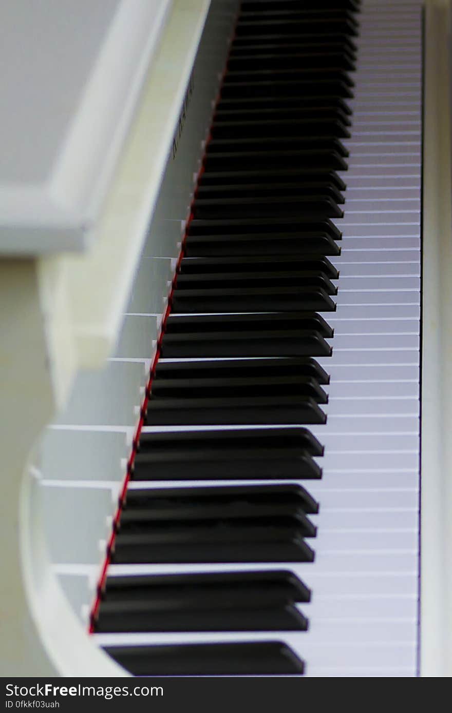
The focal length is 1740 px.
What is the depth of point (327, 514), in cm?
83.6
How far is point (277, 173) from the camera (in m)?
1.106
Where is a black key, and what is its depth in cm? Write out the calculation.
Position in the image: (203, 602)
Endpoints: (102, 605), (307, 600)
Size in pixels = sqrt((307 - 102)^2 + (605 - 600)^2) = 205 px
True size: about 9.3 cm
Depth = focal length * true size / size in pixels = 1740 * 9.3 / 205 = 78.9 cm
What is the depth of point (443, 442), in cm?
88.1
